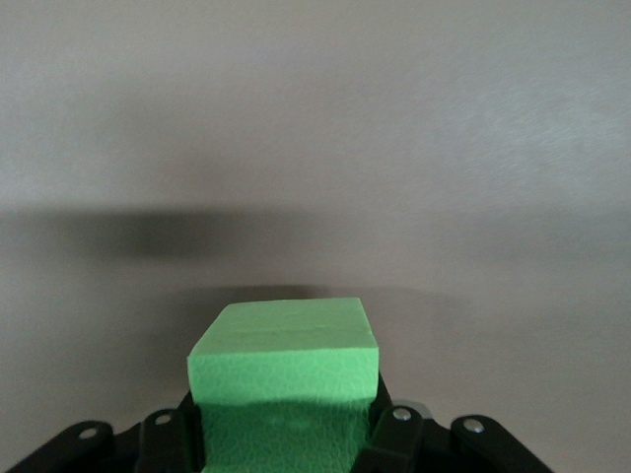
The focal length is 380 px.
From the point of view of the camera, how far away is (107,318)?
241mm

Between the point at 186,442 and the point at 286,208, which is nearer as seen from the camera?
the point at 186,442

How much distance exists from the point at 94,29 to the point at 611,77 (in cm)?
28.4

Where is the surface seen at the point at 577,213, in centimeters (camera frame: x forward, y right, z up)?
(20.6, 14.1, 1.3)

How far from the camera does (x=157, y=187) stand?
0.227 meters

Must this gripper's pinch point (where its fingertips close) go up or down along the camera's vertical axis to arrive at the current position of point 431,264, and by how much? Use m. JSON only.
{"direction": "up", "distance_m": 0.045}

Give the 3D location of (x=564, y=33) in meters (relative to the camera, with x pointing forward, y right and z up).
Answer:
(0.194, 0.127, 0.106)

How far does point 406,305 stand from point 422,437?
0.394 feet

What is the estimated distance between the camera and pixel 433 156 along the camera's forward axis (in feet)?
0.686

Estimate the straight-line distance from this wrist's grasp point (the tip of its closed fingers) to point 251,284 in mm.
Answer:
78

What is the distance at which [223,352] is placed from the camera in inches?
4.74

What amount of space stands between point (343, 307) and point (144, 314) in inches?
5.61

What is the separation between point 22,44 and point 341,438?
273 millimetres

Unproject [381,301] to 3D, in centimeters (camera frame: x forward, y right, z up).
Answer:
(22.3, 3.7, -3.7)

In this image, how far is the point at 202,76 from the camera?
0.706ft

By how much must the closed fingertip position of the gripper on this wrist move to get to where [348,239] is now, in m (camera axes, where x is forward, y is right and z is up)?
(0.056, 0.028, 0.059)

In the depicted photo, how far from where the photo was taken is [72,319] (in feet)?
0.800

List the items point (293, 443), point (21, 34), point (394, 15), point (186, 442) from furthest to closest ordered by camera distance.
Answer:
point (21, 34) → point (394, 15) → point (293, 443) → point (186, 442)

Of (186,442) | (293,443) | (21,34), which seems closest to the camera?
(186,442)

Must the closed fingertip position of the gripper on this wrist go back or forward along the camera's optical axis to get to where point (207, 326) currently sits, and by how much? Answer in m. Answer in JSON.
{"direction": "forward", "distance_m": 0.072}

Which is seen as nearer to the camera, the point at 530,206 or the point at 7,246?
the point at 530,206

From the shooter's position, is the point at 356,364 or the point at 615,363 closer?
the point at 356,364

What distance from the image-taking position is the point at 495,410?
0.739ft

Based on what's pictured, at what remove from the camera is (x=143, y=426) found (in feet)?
0.360

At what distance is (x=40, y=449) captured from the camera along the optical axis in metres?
0.098

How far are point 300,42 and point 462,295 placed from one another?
168 millimetres
